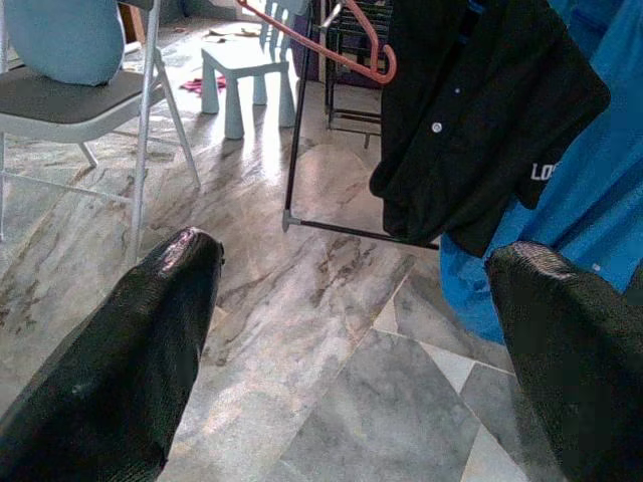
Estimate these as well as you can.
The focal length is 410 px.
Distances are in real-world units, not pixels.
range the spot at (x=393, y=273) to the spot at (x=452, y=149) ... 60 cm
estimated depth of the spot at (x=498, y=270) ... 10 cm
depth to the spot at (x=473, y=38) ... 49 cm
